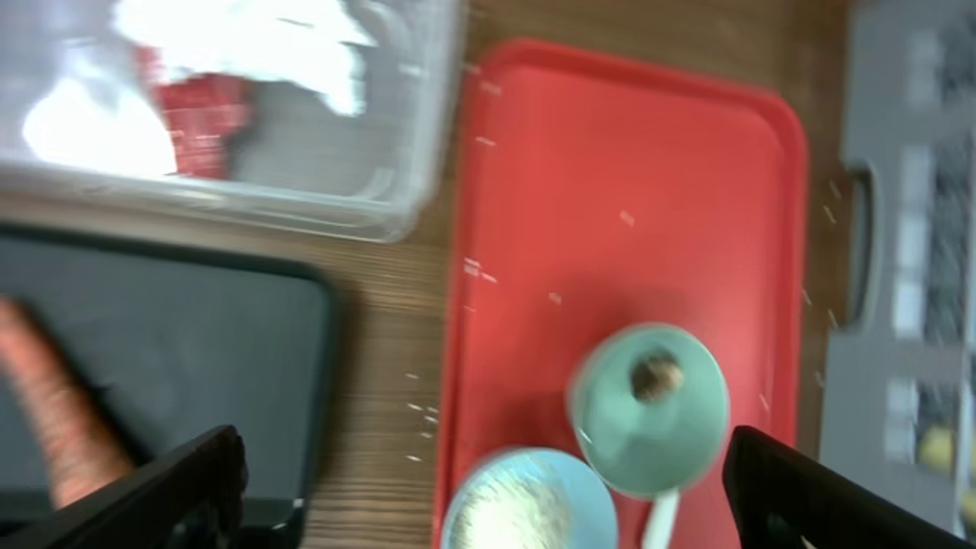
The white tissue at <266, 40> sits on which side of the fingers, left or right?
left

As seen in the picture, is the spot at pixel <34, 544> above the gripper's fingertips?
no

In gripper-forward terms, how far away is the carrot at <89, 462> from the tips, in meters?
0.131 m

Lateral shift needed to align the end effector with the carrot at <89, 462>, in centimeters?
22.7 cm to the left

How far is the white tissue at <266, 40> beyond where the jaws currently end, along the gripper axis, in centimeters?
26.8 cm

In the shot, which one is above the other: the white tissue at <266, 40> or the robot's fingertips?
the white tissue at <266, 40>

